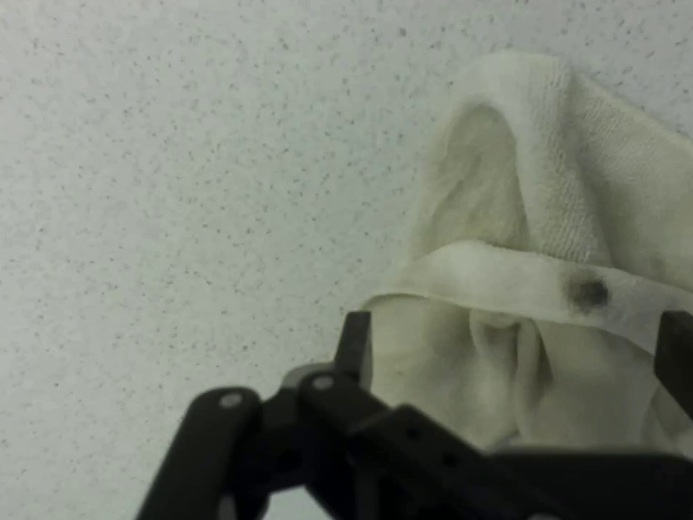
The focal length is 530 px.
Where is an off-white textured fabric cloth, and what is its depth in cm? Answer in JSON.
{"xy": [588, 226], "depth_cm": 19.8}
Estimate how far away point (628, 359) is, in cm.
20.4
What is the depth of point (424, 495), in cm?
8.1
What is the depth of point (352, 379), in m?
0.123
